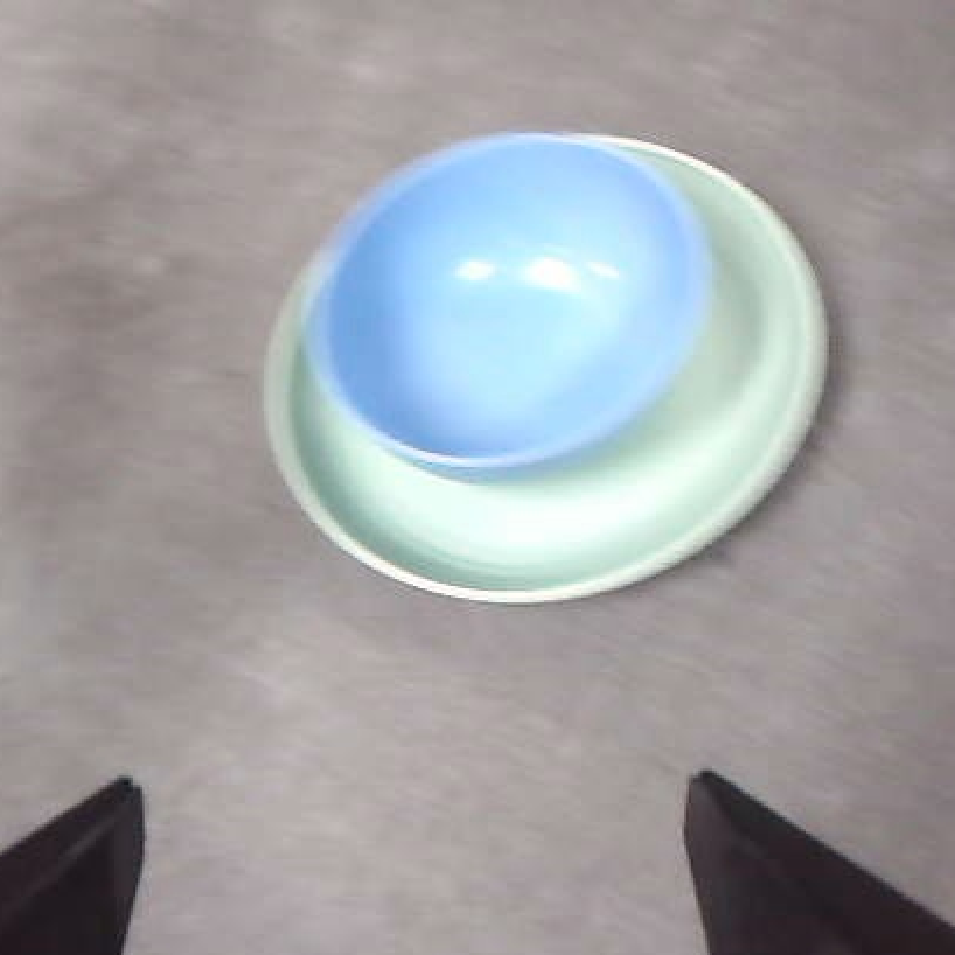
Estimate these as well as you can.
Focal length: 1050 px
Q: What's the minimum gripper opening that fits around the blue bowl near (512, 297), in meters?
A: around 0.133 m
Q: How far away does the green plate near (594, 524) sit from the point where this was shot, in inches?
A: around 15.1 in
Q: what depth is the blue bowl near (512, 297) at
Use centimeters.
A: around 43.4 cm
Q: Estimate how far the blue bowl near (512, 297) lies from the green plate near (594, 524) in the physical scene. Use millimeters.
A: around 110 mm
